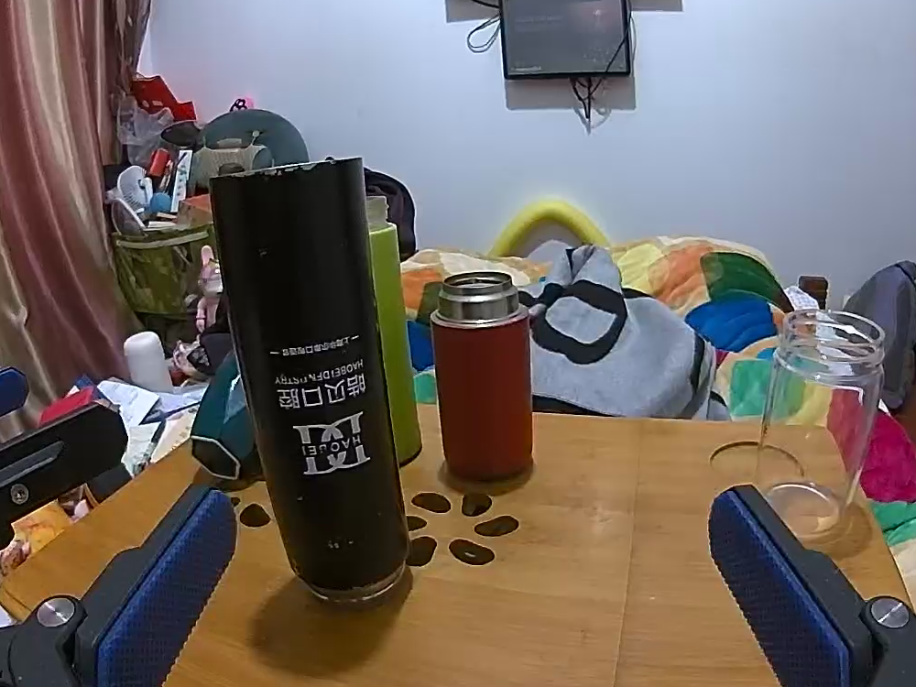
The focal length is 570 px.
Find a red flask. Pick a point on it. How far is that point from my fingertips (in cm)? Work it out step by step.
Where the fingertips would meet: pixel (471, 490), depth ~ 12.9 cm
Red flask: pixel (482, 374), depth ~ 33.8 cm
Ahead = object depth - fingertip depth = 33.8 - 12.9 = 20.9 cm
Right of the fingertips ~ 0.8 cm
Down from the fingertips ~ -1.3 cm
Total distance = sqrt(ahead**2 + right**2 + down**2) = sqrt(20.9**2 + 0.8**2 + (-1.3)**2) = 21.0 cm
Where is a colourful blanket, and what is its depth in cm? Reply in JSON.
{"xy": [727, 321], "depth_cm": 83.7}
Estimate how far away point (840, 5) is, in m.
1.309
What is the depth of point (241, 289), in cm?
20.2
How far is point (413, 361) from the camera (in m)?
0.824
